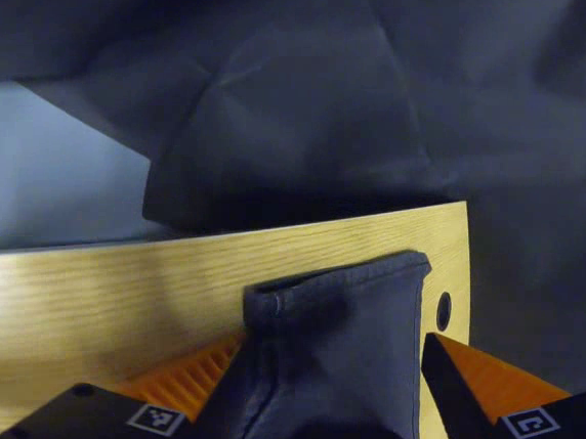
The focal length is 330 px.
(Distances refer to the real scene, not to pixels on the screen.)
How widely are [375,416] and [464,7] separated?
56.3 cm

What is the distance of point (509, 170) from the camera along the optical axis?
0.428 meters

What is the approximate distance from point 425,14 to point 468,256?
0.455 m

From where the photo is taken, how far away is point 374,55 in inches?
17.77

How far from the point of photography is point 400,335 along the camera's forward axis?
245 mm

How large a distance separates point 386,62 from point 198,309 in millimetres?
496

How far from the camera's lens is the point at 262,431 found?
0.136 metres

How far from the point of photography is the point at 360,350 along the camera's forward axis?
0.202m

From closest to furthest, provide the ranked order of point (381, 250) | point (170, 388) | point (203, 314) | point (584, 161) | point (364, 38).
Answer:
point (170, 388) < point (203, 314) < point (381, 250) < point (584, 161) < point (364, 38)

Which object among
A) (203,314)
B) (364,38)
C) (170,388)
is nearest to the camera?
(170,388)

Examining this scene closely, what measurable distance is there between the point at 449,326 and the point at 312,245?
1.099 feet

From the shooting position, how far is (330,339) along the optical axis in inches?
7.14

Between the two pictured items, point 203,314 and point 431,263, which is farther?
point 431,263

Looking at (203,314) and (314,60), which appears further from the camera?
(314,60)

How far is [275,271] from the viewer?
174 millimetres

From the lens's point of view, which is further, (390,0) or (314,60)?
(314,60)

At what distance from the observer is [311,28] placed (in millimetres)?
430

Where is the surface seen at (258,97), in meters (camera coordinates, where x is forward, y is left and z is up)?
(0.524, 0.064, 0.234)

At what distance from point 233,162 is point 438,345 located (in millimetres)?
579

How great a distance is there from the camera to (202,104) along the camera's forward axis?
0.566 metres

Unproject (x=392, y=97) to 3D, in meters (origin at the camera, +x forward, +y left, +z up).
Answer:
(0.493, -0.162, 0.232)

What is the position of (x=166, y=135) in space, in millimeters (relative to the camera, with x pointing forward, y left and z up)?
(681, 291, 208)

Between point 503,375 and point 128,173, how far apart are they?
3.165ft
